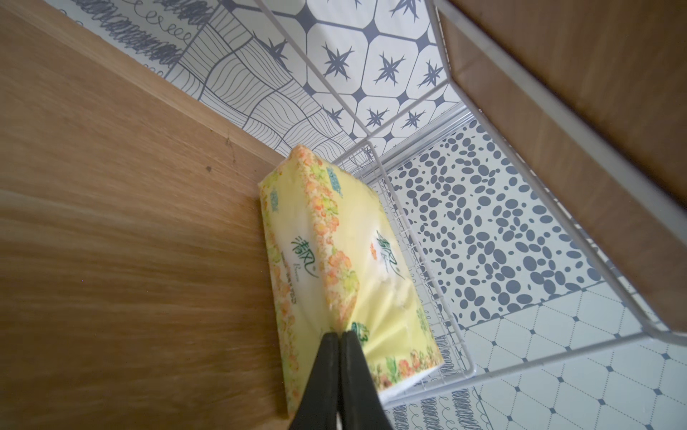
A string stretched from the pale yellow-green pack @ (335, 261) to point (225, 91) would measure 307 mm.
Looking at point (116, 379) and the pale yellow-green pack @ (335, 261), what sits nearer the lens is point (116, 379).
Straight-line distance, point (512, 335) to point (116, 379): 471 mm.
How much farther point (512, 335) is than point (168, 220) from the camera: 267 mm.
